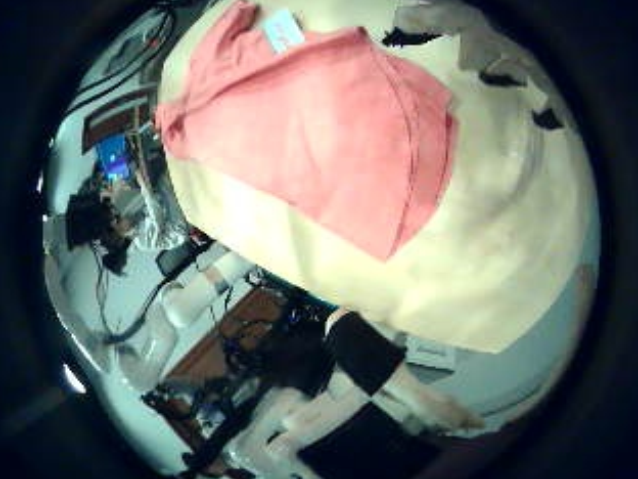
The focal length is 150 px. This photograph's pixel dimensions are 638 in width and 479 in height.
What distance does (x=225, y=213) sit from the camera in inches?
14.06

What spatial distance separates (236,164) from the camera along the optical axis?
205 mm

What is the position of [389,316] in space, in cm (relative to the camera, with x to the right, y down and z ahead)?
(13.4, 14.6, 26.0)

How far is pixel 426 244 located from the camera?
16.4 cm

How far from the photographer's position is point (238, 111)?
6.24 inches

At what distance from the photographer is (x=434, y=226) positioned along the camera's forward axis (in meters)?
0.149

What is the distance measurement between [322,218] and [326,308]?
1.109ft

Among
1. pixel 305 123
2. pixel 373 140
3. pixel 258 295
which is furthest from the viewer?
pixel 258 295

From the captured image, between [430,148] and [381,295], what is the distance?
22.4 cm

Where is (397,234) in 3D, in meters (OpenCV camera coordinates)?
(0.089, -0.005, 0.163)

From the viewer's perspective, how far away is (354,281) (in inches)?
10.08

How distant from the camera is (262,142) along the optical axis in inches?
7.02

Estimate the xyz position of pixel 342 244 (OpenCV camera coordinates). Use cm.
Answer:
(3.5, 0.8, 22.7)

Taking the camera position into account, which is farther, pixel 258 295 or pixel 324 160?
pixel 258 295

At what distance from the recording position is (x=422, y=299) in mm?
206

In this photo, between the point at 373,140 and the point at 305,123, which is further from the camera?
the point at 305,123

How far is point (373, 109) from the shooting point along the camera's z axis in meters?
0.114

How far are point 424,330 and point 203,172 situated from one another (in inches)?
24.44

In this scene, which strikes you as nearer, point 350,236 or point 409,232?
point 409,232

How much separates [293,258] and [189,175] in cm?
43.7

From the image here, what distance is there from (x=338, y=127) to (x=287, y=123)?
0.070 metres

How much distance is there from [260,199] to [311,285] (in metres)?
0.204

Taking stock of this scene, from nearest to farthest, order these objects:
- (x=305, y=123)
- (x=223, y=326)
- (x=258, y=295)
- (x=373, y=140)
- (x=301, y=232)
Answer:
(x=373, y=140) → (x=305, y=123) → (x=301, y=232) → (x=223, y=326) → (x=258, y=295)
